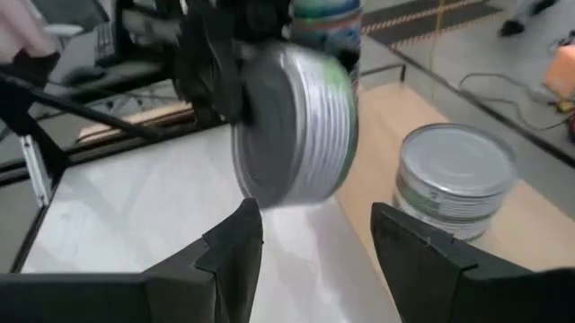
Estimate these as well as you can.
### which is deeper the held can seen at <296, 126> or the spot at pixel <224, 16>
It's the spot at pixel <224, 16>.

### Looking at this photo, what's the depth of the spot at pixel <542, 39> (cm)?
Somewhere near 260.6 cm.

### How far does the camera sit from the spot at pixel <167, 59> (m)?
Roughly 0.220 m from the viewpoint.

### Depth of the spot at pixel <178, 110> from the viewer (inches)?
Looks like 31.4 in.

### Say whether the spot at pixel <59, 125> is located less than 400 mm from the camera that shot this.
no

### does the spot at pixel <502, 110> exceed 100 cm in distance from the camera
yes

